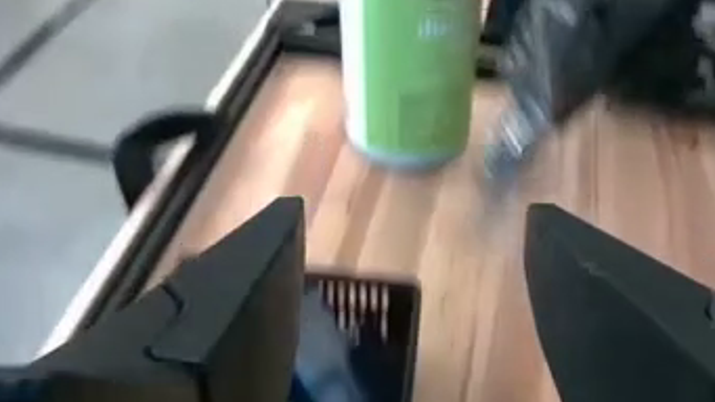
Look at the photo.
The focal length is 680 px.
How far must the jaws travel forward to reach the level of the white lid seen at 414,38 in metres? Number only.
0.370
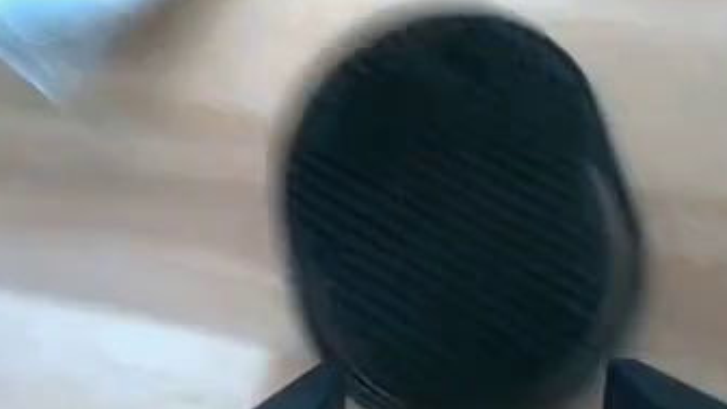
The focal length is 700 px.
How far must the jaws travel forward to reach the level of the dark round disc seen at 459,219 in metres? Number only.
0.059
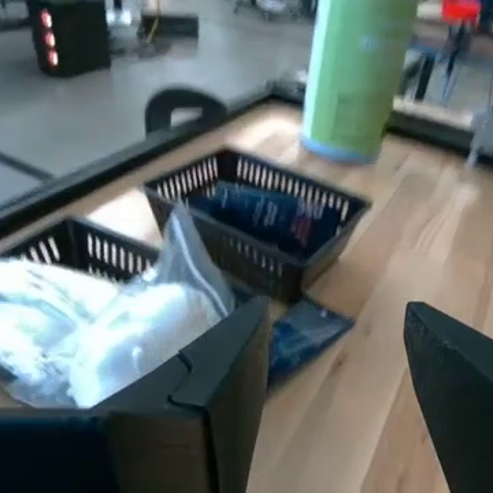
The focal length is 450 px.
How far must the jaws travel forward to reach the level of the tall green cylinder seen at 356,71 in metres? Number only.
0.419
